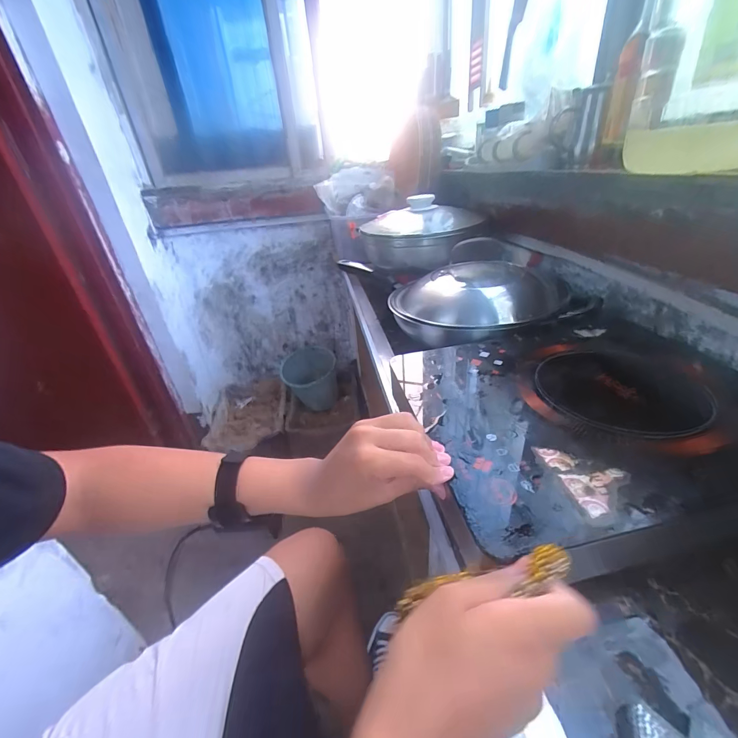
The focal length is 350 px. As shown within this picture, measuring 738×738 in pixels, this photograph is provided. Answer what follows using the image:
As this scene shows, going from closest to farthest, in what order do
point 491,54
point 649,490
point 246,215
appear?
point 649,490, point 491,54, point 246,215

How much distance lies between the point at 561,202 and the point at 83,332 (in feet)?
5.112

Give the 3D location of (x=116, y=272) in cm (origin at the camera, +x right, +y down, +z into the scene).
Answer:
(-89.6, -34.4, 123.9)

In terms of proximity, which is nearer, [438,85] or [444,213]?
[444,213]

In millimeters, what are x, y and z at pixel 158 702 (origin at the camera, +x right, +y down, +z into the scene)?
(-225, 357, 374)

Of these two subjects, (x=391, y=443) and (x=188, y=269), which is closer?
(x=391, y=443)

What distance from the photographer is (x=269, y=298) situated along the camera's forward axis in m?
1.665

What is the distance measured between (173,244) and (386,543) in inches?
57.75

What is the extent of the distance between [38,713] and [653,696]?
2.830 feet

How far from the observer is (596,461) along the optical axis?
1.053ft

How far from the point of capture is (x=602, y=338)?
52.3cm

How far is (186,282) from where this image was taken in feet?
5.275

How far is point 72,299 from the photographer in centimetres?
122.9

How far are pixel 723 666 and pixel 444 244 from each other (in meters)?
0.723

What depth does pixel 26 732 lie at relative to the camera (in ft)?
1.764

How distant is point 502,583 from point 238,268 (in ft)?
5.266

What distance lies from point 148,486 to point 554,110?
81.0 centimetres

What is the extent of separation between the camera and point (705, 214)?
1.325 feet

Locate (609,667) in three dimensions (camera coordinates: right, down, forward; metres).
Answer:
(0.172, 0.214, 0.251)

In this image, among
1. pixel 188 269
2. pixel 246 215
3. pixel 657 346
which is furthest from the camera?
pixel 188 269

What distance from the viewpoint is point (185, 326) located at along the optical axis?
151.8 cm

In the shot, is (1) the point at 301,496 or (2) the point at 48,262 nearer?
(1) the point at 301,496

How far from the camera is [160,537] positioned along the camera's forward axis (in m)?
1.217
